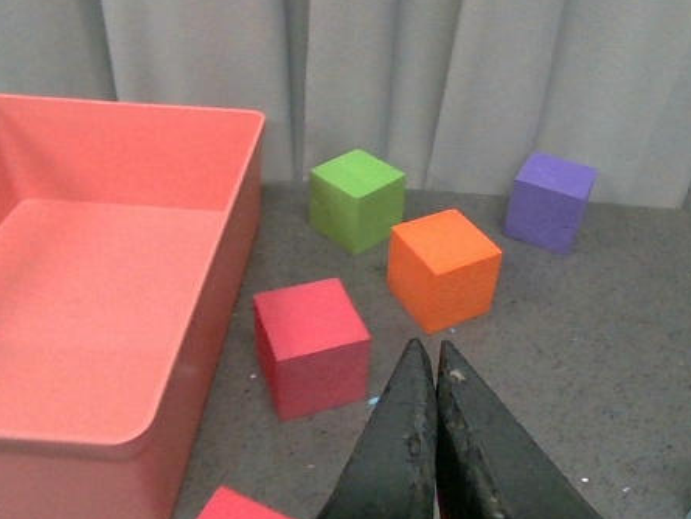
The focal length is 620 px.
Measured from the camera, the spot at pixel x=618, y=50 is 52.9 centimeters away.
In this photo, of the spot at pixel x=376, y=493 and the spot at pixel x=632, y=510, the one closer to the camera is the spot at pixel x=376, y=493.
Between the spot at pixel x=371, y=89 and the spot at pixel x=446, y=250, the greater distance from the camera belongs to the spot at pixel x=371, y=89.
Straight-line distance, the spot at pixel x=446, y=250 to the spot at pixel x=632, y=510: 20.3 centimeters.
The z-distance from the camera to the spot at pixel x=570, y=418 is 41.0 centimeters.
